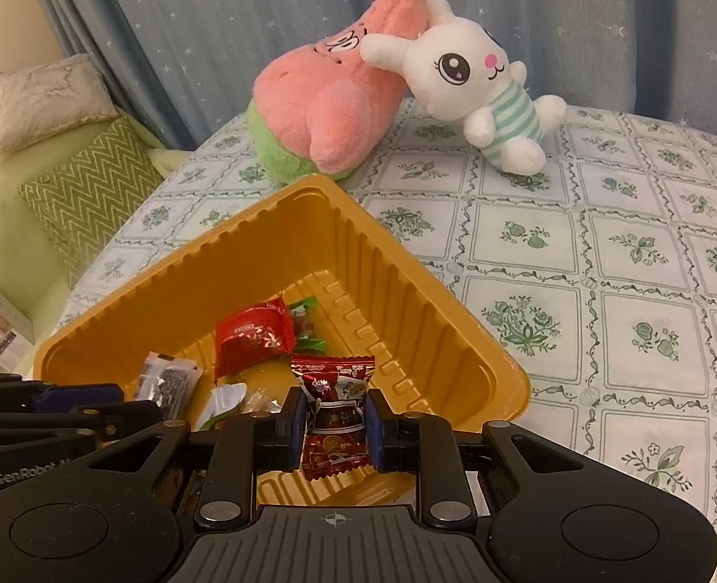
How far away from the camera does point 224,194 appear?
427 millimetres

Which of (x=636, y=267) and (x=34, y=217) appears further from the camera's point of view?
(x=34, y=217)

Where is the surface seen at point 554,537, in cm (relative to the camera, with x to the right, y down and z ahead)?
(3.1, 3.8, 4.7)

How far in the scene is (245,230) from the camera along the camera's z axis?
10.48 inches

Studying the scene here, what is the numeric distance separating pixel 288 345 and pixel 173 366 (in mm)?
90

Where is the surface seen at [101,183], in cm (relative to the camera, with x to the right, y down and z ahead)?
(-72.3, -31.5, 91.1)

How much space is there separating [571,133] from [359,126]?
10.64 inches

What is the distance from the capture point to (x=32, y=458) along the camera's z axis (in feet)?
0.291

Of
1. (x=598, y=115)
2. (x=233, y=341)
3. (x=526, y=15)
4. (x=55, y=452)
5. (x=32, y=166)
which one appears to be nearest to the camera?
(x=55, y=452)

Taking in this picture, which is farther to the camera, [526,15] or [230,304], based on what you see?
[526,15]

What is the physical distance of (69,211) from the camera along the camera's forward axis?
86.1 centimetres

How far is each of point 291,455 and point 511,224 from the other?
0.272 m

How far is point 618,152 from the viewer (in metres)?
0.346

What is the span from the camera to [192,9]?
0.711 metres

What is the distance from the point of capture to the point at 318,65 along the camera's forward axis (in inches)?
12.29

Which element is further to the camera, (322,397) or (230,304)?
(230,304)

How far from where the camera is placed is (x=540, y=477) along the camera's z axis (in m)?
0.063

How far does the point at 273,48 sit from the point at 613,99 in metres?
0.651

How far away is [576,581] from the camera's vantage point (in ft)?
0.120

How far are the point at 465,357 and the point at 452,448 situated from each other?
3.95 inches

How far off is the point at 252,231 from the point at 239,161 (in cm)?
26.0

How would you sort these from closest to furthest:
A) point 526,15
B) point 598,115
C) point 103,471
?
point 103,471 → point 598,115 → point 526,15

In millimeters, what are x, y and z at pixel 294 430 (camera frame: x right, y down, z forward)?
(-16, 35, 95)
